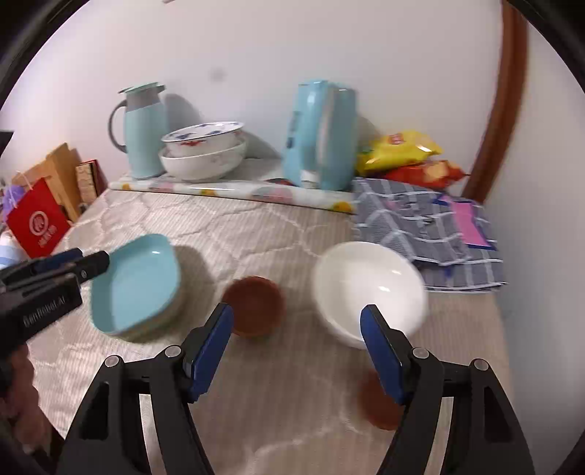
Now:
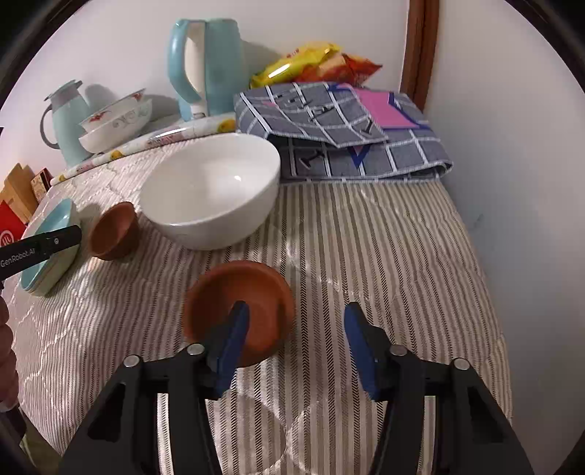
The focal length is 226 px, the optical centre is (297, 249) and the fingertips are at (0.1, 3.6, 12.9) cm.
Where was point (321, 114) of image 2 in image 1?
[428, 225]
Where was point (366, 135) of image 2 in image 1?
[457, 253]
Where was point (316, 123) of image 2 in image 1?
[424, 235]
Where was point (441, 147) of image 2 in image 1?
[502, 267]
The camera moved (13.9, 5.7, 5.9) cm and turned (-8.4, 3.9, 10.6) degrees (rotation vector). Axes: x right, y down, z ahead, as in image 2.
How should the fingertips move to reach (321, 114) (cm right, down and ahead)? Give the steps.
Same point in image 1: (428, 225)
Lens distortion: too large to triangulate
Depth by eye ≈ 25.5 cm
Right of the camera ≈ 3.2 cm
Down from the camera ≈ -17.6 cm
From the fingertips = (right, down, depth) − fingertips = (3.2, -17.6, 25.5) − (0.1, 3.6, 12.9) = (3.1, -21.2, 12.6) cm
Between the fingers? no
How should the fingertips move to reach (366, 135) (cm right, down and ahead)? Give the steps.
Same point in image 1: (457, 253)
Lens distortion: too large to triangulate
Depth by eye ≈ 24.0 cm
Right of the camera ≈ 8.3 cm
Down from the camera ≈ -13.8 cm
From the fingertips = (right, down, depth) − fingertips = (8.3, -13.8, 24.0) − (0.1, 3.6, 12.9) = (8.2, -17.4, 11.1) cm
Between the fingers? no
